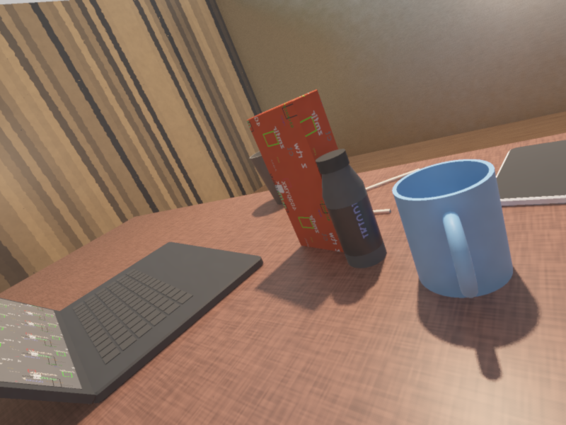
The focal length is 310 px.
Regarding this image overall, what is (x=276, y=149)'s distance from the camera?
35.1cm

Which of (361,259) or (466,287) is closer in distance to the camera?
(466,287)

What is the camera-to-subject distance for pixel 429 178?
265 millimetres

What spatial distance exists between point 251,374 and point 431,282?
161 mm

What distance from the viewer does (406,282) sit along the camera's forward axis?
0.894 ft

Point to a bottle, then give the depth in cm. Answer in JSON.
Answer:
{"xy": [350, 210], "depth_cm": 29.4}

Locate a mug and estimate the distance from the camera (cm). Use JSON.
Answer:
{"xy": [474, 219], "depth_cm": 20.7}

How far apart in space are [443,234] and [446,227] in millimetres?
25

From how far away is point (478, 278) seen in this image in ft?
0.730

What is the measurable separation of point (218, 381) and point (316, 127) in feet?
0.820

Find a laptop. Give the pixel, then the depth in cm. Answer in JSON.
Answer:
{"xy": [113, 324], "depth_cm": 40.1}

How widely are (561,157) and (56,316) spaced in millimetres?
726

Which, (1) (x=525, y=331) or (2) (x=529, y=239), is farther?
(2) (x=529, y=239)

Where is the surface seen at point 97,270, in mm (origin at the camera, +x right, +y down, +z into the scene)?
(-440, 138, 733)

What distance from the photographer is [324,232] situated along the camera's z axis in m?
0.367

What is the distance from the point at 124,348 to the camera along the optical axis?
336 millimetres

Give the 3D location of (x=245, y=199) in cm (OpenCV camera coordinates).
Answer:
(-9.4, -3.3, 78.5)

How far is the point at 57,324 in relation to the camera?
45.9 cm

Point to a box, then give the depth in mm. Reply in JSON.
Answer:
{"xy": [295, 165], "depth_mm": 342}

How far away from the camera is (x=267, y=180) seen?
603 mm

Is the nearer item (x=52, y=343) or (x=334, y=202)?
(x=334, y=202)
